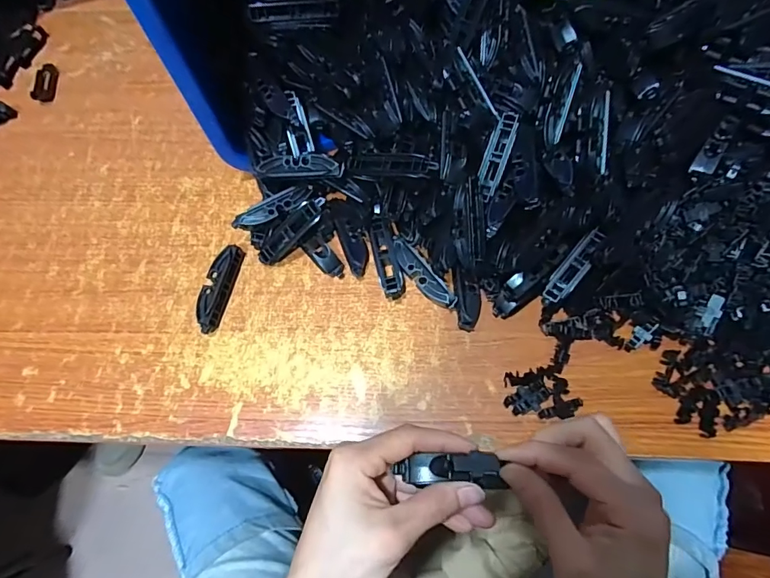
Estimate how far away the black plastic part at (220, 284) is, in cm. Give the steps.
Edges: (236, 244), (201, 333)
Physical size: about 8.3 cm
Apparent size = sqrt((236 - 201)^2 + (333 - 244)^2) = 96 px
Focal length: about 440 px
Depth = focal length * physical size / apparent size = 440 * 8.3 / 96 = 38.0 cm
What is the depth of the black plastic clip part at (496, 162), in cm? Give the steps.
Edges: (513, 113), (482, 197)
Physical size: about 7.4 cm
Apparent size = sqrt((513 - 482)^2 + (197 - 113)^2) = 90 px
Depth = focal length * physical size / apparent size = 440 * 7.4 / 90 = 36.2 cm
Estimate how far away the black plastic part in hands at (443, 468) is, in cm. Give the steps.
Edges: (392, 470), (500, 470)
Physical size: about 6.0 cm
Apparent size = 500 - 392 = 108 px
Depth = focal length * physical size / apparent size = 440 * 6.0 / 108 = 24.4 cm
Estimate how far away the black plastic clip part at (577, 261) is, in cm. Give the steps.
Edges: (603, 233), (544, 303)
Physical size: about 7.4 cm
Apparent size = sqrt((603 - 544)^2 + (303 - 233)^2) = 92 px
Depth = focal length * physical size / apparent size = 440 * 7.4 / 92 = 35.4 cm
